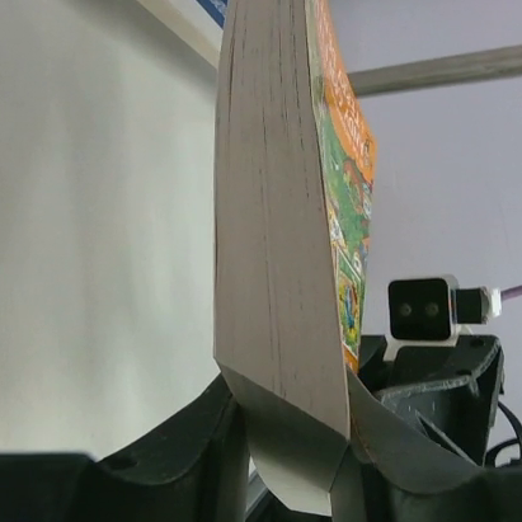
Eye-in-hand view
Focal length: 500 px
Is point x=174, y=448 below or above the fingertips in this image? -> Below.
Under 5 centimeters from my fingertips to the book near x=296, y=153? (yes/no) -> No.
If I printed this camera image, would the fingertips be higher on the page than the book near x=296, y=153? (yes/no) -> No.
